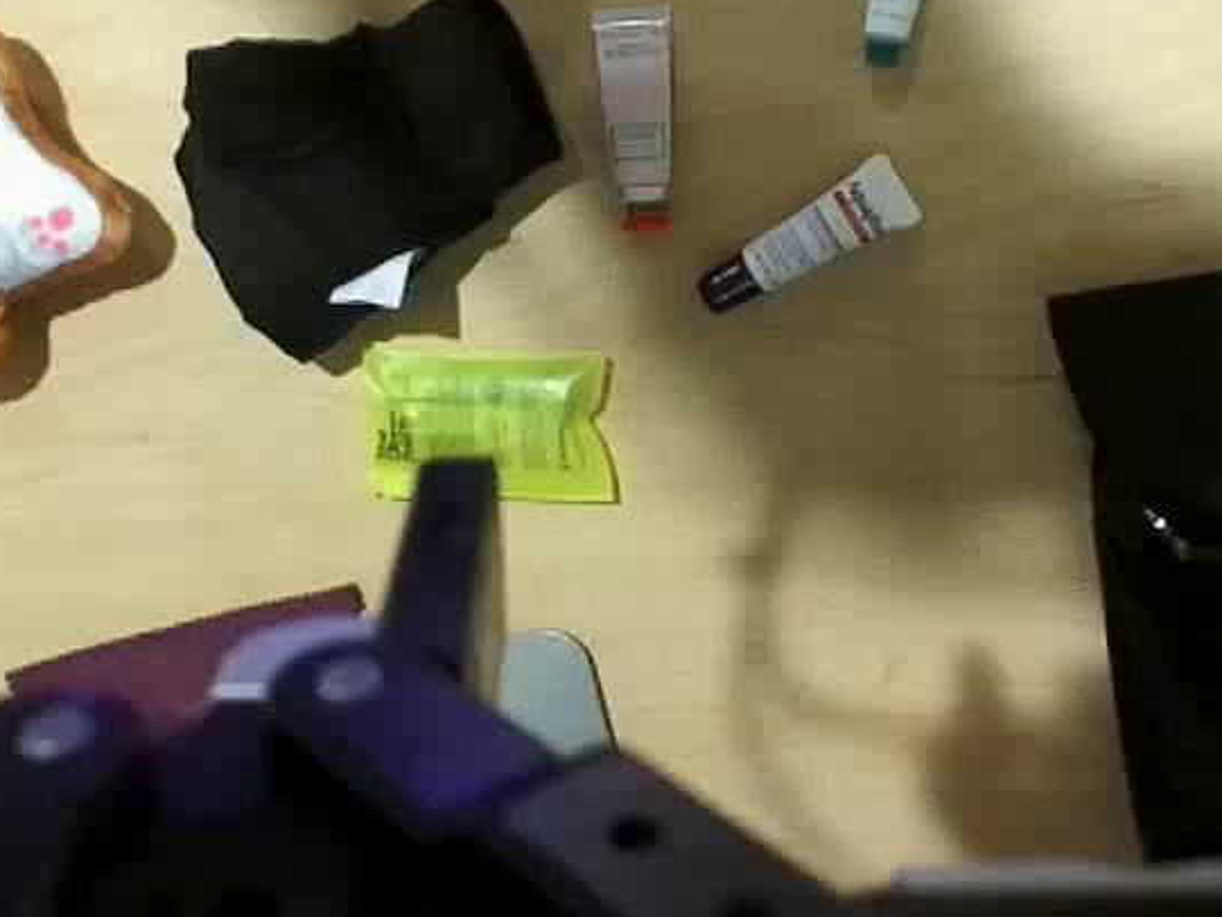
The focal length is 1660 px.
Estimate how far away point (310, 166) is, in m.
0.591
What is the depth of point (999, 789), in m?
0.659
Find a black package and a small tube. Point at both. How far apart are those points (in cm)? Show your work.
Black package: pixel (371, 134), depth ≈ 59.1 cm
Small tube: pixel (863, 206), depth ≈ 59.5 cm
Offset in the image plane ≈ 17.8 cm
Depth offset = 59.5 - 59.1 = 0.4 cm
Distance = √(offset in the image plane² + depth offset²) = √(17.8² + 0.4²) = 17.8 cm
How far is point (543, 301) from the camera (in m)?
0.635
